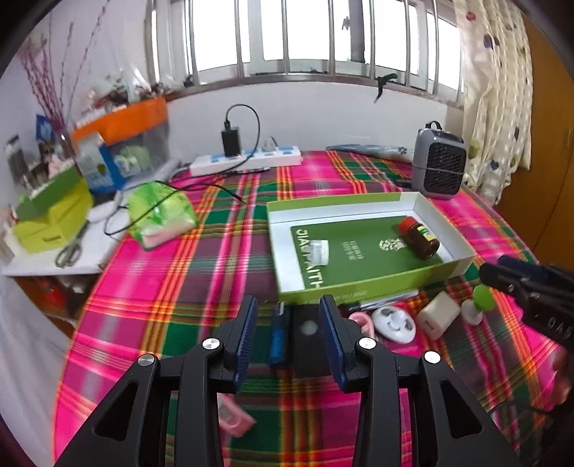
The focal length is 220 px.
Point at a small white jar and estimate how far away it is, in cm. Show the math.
Location: (319, 252)
Endpoints: (318, 240), (318, 266)
Span in the image = 266 - 240 = 26 px
Actual span: about 2.7 cm
Depth = focal length * actual span / span in the image = 220 * 2.7 / 26 = 22.8 cm
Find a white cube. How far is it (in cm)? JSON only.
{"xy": [437, 314], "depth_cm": 16.2}
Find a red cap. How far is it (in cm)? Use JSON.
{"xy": [408, 225], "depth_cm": 25.0}
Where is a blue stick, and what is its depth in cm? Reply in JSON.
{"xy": [278, 334], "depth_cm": 16.3}
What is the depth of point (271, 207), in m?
0.285
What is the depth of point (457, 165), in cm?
29.7
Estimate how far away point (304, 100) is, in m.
0.564
